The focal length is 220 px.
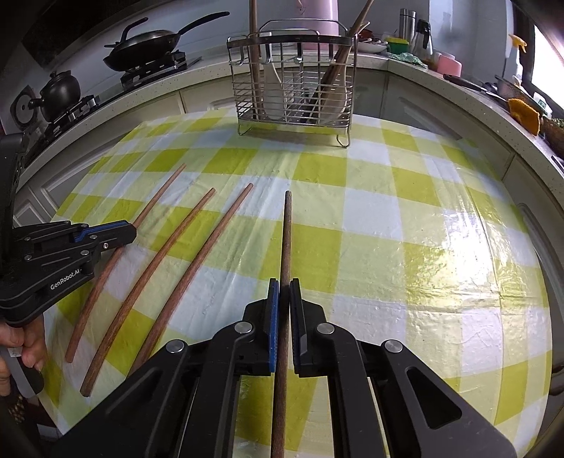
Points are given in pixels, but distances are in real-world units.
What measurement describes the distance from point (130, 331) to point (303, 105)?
310 mm

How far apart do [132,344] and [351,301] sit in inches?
6.83

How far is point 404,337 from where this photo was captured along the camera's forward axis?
123 millimetres

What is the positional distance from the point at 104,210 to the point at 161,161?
0.116 m

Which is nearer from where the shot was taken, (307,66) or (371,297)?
(371,297)

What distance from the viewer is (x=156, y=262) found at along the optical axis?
0.169 meters

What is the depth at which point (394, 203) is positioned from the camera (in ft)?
0.652

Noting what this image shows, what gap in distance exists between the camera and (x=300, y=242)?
0.582 feet

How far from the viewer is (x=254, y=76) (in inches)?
9.47

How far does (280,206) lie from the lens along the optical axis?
7.97 inches

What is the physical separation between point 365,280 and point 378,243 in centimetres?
3.8

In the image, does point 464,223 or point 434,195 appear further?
point 434,195

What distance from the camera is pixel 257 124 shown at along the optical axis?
26.3 cm

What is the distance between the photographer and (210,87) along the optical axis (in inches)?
17.10

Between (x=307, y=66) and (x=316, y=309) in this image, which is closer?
(x=316, y=309)

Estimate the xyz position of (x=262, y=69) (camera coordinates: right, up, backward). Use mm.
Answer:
(-31, 234, -245)

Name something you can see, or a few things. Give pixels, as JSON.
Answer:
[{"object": "wire utensil rack", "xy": [292, 88]}, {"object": "black pan", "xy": [148, 42]}, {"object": "dark pot", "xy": [59, 93]}]

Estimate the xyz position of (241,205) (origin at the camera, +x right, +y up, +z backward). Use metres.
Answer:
(-0.040, 0.026, -0.207)
